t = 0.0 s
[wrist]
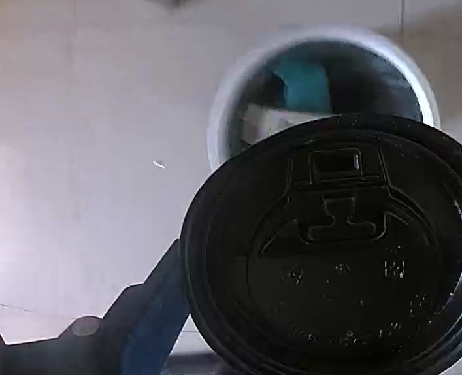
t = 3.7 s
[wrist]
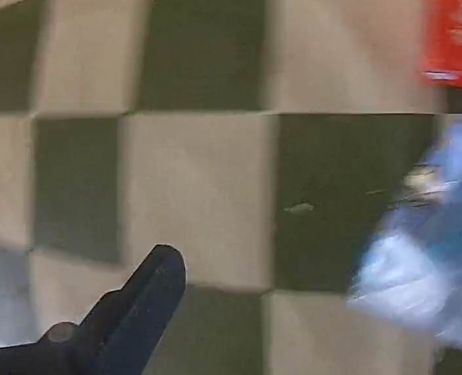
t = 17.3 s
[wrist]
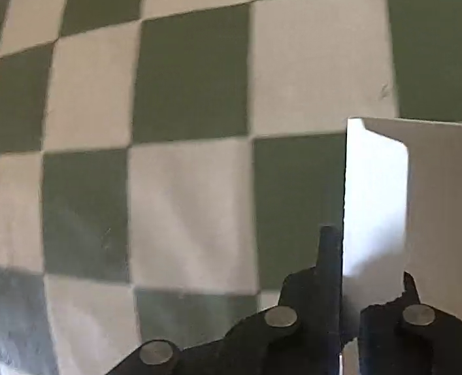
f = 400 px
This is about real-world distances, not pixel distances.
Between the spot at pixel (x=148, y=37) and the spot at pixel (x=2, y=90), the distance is 5.9 in.
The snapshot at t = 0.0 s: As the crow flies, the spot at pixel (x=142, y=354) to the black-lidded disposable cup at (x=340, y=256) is 2.1 in.
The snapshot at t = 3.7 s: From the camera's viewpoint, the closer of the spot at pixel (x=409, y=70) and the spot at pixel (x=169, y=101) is the spot at pixel (x=409, y=70).
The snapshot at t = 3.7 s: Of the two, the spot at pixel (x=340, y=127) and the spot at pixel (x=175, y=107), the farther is the spot at pixel (x=175, y=107).
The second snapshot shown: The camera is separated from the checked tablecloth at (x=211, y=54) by 7.8 in.
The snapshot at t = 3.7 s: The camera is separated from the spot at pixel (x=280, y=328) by 7.3 in.
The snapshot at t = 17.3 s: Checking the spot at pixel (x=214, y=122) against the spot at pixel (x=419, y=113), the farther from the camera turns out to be the spot at pixel (x=214, y=122).
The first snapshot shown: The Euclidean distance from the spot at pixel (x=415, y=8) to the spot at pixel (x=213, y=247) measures 25.7 in.
